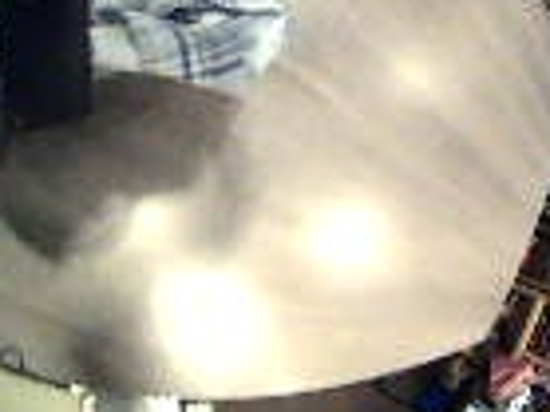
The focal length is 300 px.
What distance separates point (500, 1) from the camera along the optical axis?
28.6 centimetres

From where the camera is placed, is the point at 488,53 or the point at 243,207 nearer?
the point at 243,207

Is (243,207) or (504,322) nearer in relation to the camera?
(243,207)

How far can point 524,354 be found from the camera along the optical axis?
130.1 cm

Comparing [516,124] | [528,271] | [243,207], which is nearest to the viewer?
[243,207]

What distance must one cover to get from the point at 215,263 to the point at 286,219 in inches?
2.78

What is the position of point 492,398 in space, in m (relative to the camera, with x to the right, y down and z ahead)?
(0.874, 0.910, 0.950)

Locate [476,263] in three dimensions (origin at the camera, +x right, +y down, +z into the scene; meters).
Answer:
(0.300, 0.096, 0.379)

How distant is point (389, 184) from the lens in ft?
0.968

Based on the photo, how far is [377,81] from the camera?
0.264 metres

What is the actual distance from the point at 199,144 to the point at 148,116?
4.3cm

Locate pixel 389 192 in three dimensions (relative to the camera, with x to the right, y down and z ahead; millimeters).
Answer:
(119, -14, 297)

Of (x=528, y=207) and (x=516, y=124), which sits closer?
(x=516, y=124)

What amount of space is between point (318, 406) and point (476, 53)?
165.8 centimetres

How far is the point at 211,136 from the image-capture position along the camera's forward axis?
9.26 inches

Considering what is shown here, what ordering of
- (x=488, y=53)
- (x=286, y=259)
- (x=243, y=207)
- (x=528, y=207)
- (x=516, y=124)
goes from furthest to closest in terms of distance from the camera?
(x=528, y=207) → (x=516, y=124) → (x=488, y=53) → (x=286, y=259) → (x=243, y=207)

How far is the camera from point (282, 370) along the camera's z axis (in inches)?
11.89

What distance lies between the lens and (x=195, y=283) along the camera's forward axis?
0.257 meters

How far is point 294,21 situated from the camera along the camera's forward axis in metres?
0.229

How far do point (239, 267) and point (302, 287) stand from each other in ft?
0.217

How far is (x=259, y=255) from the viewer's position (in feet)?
0.881

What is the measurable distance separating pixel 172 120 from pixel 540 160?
583 millimetres

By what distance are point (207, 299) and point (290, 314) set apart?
8.2 cm
